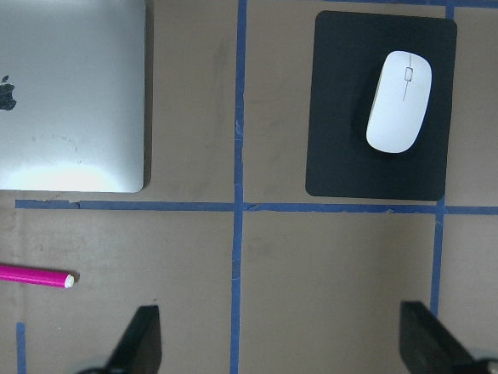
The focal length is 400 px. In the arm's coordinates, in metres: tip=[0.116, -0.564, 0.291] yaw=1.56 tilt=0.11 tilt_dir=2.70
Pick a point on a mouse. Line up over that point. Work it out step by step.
Mouse: pixel (404, 87)
Going straight down, the gripper lands at: (247, 218)
Gap right in the image ≈ 0.172 m
Gap up in the image ≈ 0.143 m
Image right, in the arm's axes = (cos(yaw), sin(yaw)) = (cos(1.56), sin(1.56)) = (0.011, 1.000)
Image up, in the arm's axes = (-sin(yaw), cos(yaw)) = (-1.000, 0.011)
Move = gap right * image right + gap up * image up = 0.172 * (0.011, 1.000) + 0.143 * (-1.000, 0.011) = (-0.141, 0.174) m
New position = tip + move = (0.116, -0.564) + (-0.141, 0.174) = (-0.025, -0.390) m
Distance to move = sqrt((-0.141)^2 + 0.174^2) = 0.224 m
Lined up to begin with (within 0.02 m)? 0.224 >= 0.02, so no
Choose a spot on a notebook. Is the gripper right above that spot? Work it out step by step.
Notebook: pixel (60, 55)
Going straight down, the gripper lands at: (247, 218)
Gap right in the image ≈ -0.200 m
Gap up in the image ≈ 0.185 m
Image right, in the arm's axes = (cos(yaw), sin(yaw)) = (cos(1.56), sin(1.56)) = (0.011, 1.000)
Image up, in the arm's axes = (-sin(yaw), cos(yaw)) = (-1.000, 0.011)
Move = gap right * image right + gap up * image up = -0.200 * (0.011, 1.000) + 0.185 * (-1.000, 0.011) = (-0.187, -0.198) m
New position = tip + move = (0.116, -0.564) + (-0.187, -0.198) = (-0.071, -0.762) m
Distance to move = sqrt((-0.187)^2 + (-0.198)^2) = 0.272 m
Lined up (within 0.02 m)? 0.272 >= 0.02, so no
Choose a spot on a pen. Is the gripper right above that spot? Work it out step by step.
Pen: pixel (14, 274)
Going straight down, the gripper lands at: (247, 218)
Gap right in the image ≈ -0.261 m
Gap up in the image ≈ -0.054 m
Image right, in the arm's axes = (cos(yaw), sin(yaw)) = (cos(1.56), sin(1.56)) = (0.011, 1.000)
Image up, in the arm's axes = (-sin(yaw), cos(yaw)) = (-1.000, 0.011)
Move = gap right * image right + gap up * image up = -0.261 * (0.011, 1.000) + (-0.054) * (-1.000, 0.011) = (0.051, -0.262) m
New position = tip + move = (0.116, -0.564) + (0.051, -0.262) = (0.167, -0.826) m
Distance to move = sqrt(0.051^2 + (-0.262)^2) = 0.267 m
Lined up (within 0.02 m)? 0.267 >= 0.02, so no
